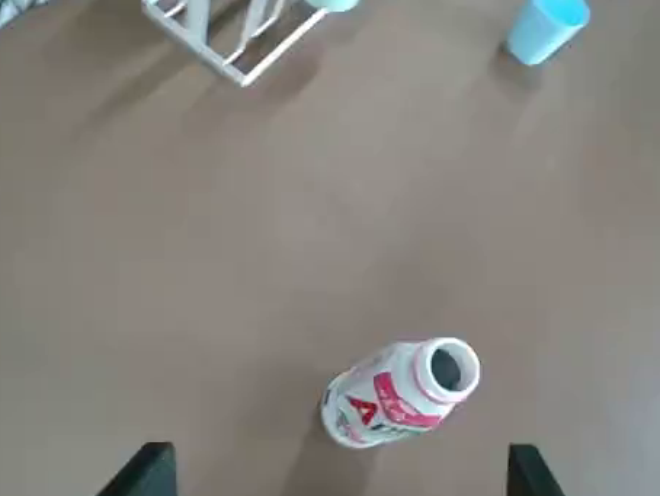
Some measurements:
Between the surface at (372,74) and the bottle at (399,390), the distance is 426 mm.
The estimated distance from the surface at (103,442) to the surface at (6,364) is 95 mm.
Comparing how far the bottle at (399,390) and the surface at (611,470) are from the camera, the nearer is the bottle at (399,390).
Measured from the camera, the surface at (372,74) is 660 mm away.
The surface at (505,394) is at a depth of 544 mm.
